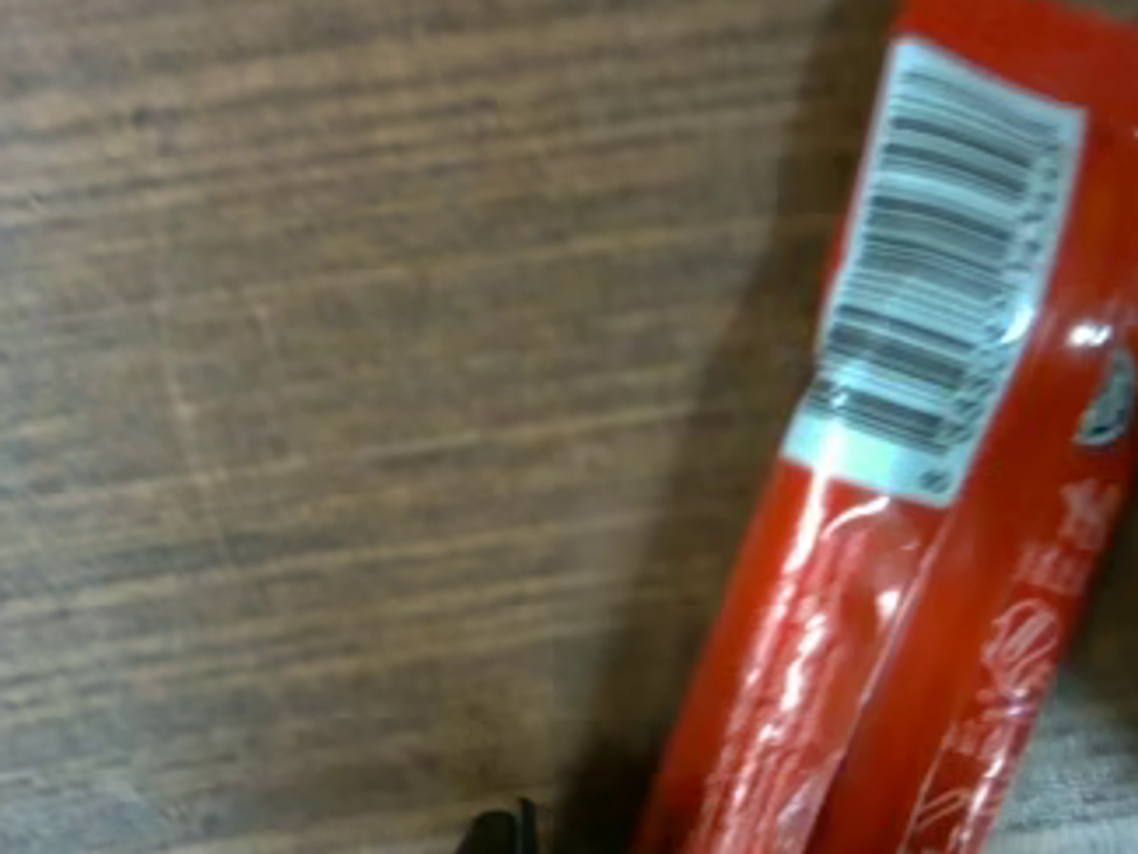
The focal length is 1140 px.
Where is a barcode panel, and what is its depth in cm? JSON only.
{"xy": [943, 264], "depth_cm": 9.0}
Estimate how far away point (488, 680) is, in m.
0.099
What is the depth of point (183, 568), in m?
0.095
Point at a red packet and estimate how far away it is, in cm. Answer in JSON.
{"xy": [940, 523], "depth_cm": 9.3}
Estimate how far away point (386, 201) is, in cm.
9.0
